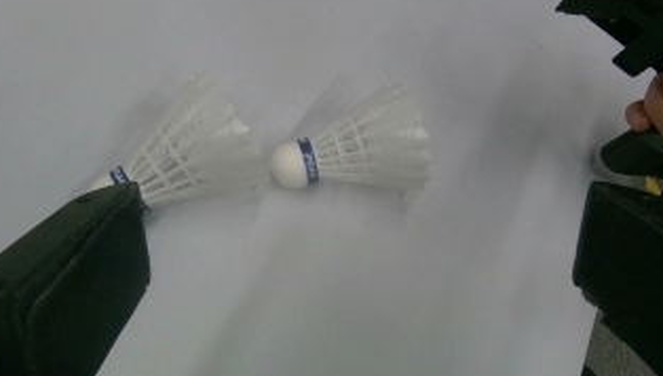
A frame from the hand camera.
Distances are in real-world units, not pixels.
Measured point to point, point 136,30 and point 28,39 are 2.2 in apart.
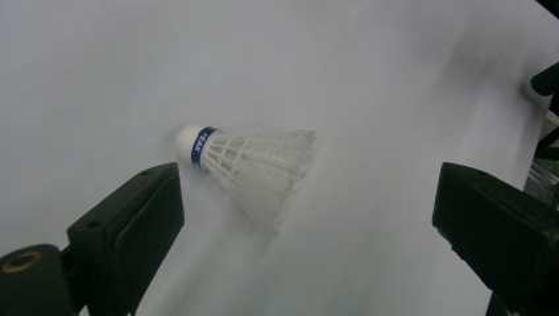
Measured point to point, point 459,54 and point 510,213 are 11.4 in apart.
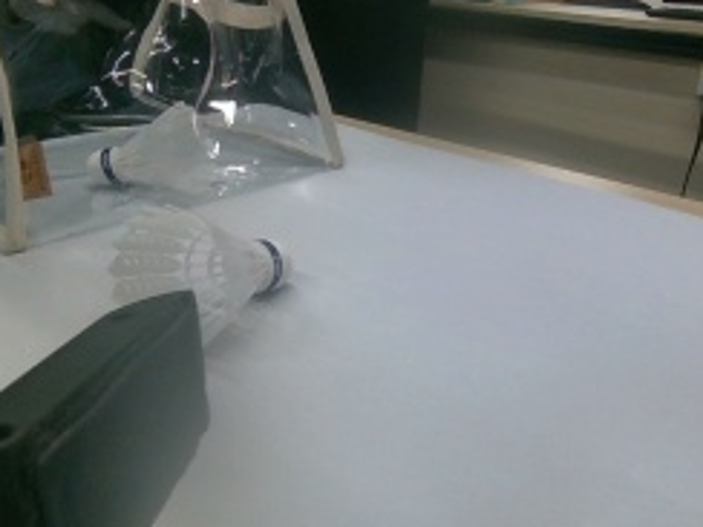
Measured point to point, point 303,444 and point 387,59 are 51.8 in apart.
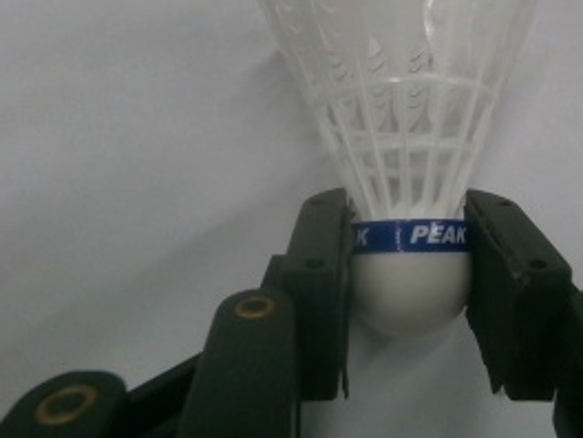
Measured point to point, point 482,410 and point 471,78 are 2.9 in apart.
